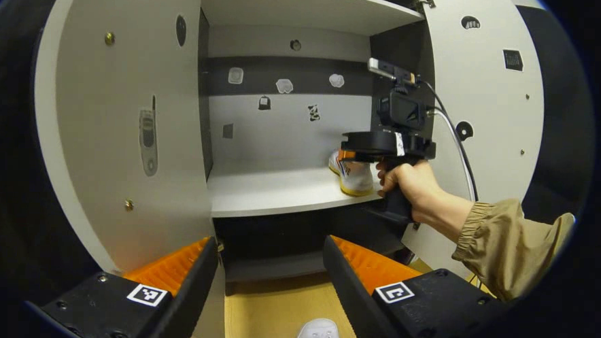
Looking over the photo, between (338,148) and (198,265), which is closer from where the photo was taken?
(198,265)

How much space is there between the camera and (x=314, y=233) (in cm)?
54.7

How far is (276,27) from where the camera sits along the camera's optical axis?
43.2 centimetres

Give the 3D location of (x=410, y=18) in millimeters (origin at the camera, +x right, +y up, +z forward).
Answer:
(252, 340, 304)

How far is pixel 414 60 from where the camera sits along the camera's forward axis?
1.220ft

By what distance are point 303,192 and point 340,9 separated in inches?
16.50

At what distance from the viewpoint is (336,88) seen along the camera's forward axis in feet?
1.730

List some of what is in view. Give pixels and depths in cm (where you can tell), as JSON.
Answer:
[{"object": "floor", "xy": [261, 319]}, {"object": "cabinet", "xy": [302, 7], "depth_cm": 31.2}, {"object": "cable", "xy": [460, 145]}]

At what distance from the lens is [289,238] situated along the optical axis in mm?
525

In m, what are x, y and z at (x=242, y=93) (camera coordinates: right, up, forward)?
(-0.139, 0.209, 0.486)

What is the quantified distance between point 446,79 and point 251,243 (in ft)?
1.914

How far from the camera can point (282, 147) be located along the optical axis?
1.849ft

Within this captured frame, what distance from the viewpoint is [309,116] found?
0.545m

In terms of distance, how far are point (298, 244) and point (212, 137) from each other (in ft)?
1.227

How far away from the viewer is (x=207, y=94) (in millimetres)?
466

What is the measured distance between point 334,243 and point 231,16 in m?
0.504

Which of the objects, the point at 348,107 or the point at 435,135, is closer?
the point at 435,135
